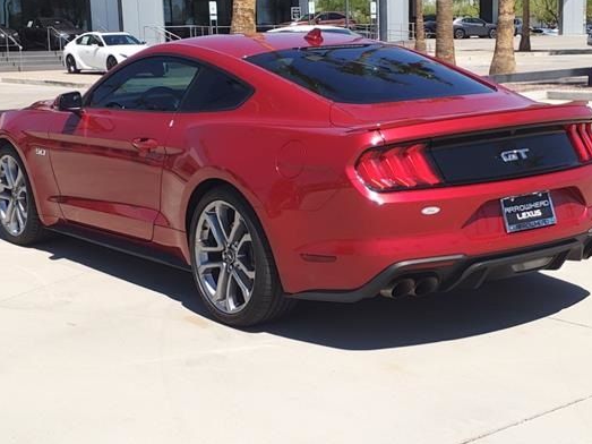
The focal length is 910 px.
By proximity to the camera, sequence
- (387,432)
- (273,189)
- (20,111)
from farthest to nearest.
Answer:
(20,111)
(273,189)
(387,432)

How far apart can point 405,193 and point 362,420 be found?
41.6 inches

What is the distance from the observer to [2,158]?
7.10 m

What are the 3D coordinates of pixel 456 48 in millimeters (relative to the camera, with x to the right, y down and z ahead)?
(9200, -9946, 51858)

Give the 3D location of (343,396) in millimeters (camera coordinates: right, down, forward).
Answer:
(210, 773, 4031)

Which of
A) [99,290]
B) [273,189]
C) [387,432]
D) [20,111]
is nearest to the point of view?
[387,432]

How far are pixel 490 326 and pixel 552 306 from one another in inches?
21.2

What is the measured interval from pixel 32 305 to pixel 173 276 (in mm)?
962

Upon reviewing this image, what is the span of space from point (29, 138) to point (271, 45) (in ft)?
7.26

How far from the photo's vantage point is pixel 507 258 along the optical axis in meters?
4.35

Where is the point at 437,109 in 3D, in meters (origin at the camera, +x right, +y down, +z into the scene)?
(0.72, -0.57, 4.59)

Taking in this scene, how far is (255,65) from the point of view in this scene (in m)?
5.10

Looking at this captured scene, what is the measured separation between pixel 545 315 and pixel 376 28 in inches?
1792

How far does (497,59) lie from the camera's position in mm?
23135

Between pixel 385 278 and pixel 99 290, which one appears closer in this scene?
pixel 385 278

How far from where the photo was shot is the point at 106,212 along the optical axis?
5.90m

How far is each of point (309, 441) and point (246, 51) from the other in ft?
8.36

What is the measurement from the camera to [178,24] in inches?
2055

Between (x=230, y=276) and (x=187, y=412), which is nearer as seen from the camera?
(x=187, y=412)

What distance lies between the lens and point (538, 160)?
179 inches

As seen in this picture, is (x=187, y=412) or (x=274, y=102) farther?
(x=274, y=102)

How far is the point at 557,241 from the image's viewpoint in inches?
179

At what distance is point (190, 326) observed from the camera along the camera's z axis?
510 cm
